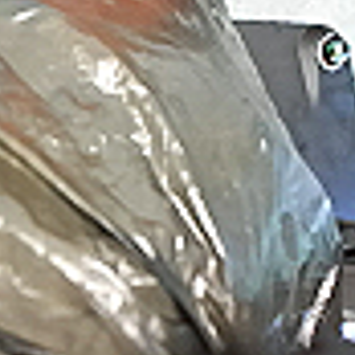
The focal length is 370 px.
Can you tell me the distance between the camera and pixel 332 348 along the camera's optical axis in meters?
0.078

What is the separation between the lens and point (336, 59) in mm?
567

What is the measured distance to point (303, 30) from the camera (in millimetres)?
547

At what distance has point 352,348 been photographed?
77mm

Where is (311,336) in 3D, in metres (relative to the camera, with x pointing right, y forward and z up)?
(0.053, 0.161, -0.064)

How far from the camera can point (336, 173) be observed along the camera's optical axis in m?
0.576

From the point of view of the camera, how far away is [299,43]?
0.546m

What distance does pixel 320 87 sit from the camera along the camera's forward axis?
22.12 inches

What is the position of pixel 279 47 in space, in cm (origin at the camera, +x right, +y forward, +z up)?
(13.6, 53.5, 17.9)

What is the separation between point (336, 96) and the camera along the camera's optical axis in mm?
577

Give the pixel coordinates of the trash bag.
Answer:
(26, 177)
